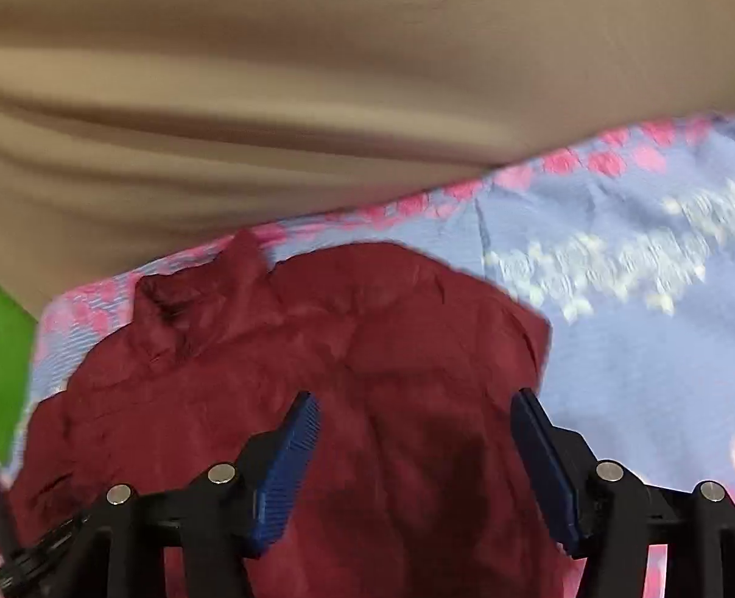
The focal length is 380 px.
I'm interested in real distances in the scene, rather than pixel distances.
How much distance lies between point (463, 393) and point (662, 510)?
0.367ft

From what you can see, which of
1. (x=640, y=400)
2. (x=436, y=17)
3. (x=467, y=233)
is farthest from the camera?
(x=467, y=233)

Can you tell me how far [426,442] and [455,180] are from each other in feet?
0.734

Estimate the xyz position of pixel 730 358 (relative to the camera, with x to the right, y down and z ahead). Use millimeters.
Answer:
(197, 32, 134)

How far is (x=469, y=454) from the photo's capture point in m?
0.153

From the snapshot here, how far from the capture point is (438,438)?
0.531 feet

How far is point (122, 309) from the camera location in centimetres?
40.1

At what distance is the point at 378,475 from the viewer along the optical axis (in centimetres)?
16.9

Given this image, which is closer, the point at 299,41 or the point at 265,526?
the point at 265,526

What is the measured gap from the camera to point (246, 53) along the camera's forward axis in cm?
21.0

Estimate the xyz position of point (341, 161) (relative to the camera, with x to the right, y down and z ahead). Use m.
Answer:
(-0.023, -0.111, 0.294)

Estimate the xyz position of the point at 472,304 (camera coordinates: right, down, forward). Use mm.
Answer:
(54, 3, 193)

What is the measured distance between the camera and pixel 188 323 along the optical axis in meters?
0.293

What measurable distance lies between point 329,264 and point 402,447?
13.1cm

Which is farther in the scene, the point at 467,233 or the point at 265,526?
the point at 467,233

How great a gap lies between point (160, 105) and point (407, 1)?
0.195 metres

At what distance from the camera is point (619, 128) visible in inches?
9.58

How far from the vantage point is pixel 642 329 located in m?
0.171

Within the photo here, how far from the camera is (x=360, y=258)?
0.787 feet

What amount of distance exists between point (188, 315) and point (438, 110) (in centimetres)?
25.7

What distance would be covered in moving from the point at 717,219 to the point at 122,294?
0.589 m

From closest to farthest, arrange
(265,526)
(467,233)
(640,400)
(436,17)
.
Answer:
(265,526) < (640,400) < (436,17) < (467,233)
